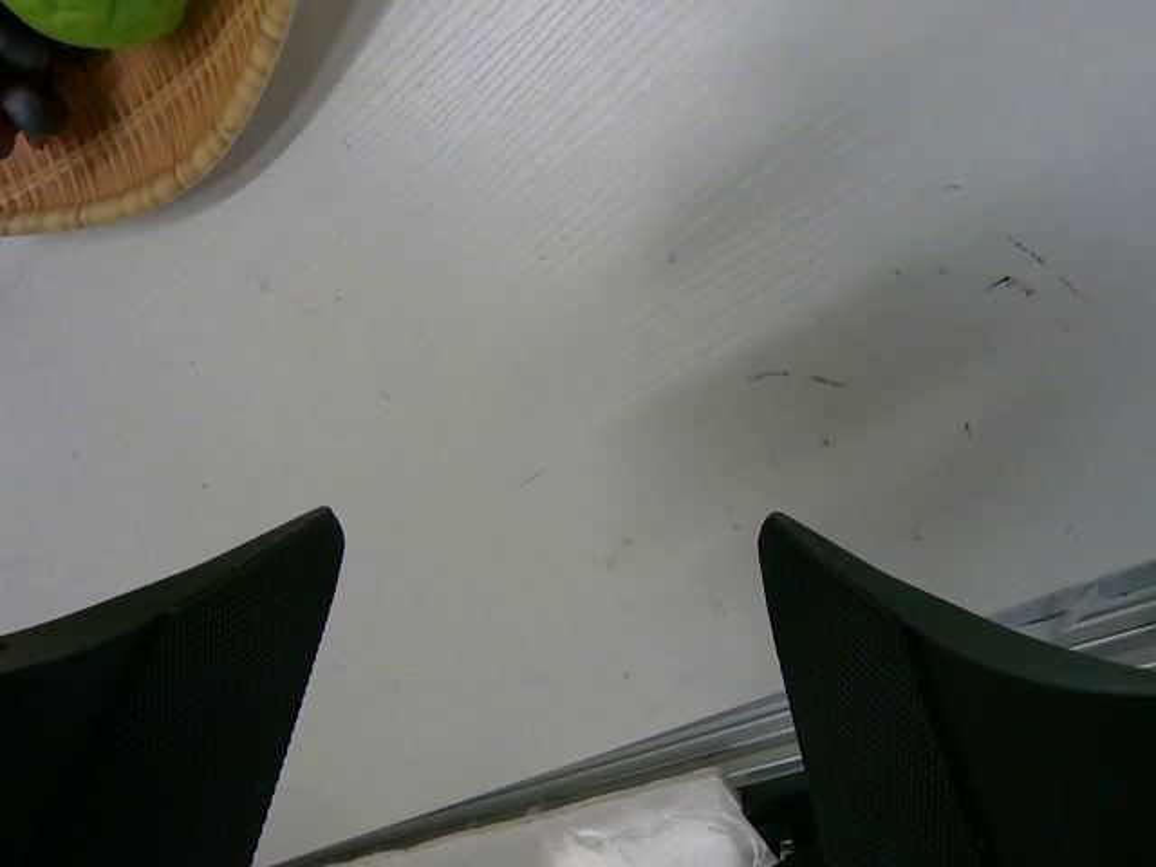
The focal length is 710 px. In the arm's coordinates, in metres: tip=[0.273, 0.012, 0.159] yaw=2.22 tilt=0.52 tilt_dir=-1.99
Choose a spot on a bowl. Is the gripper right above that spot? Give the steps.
Bowl: pixel (163, 107)
Spot straight below the gripper: (664, 333)
Error right in the picture ≈ -0.203 m
Error up in the picture ≈ 0.081 m
Picture right, in the arm's axes = (cos(yaw), sin(yaw)) = (cos(2.22), sin(2.22)) = (-0.605, 0.797)
Picture up, in the arm's axes = (-sin(yaw), cos(yaw)) = (-0.797, -0.605)
Move = error right × picture right + error up × picture up = -0.203 × (-0.605, 0.797) + 0.081 × (-0.797, -0.605) = (0.058, -0.211) m
Target = tip + move = (0.273, 0.012) + (0.058, -0.211) = (0.331, -0.199) m
Length of the move = √(0.058² + (-0.211)²) = 0.219 m
Lined up (within 0.02 m)? 0.219 ≥ 0.02, so no
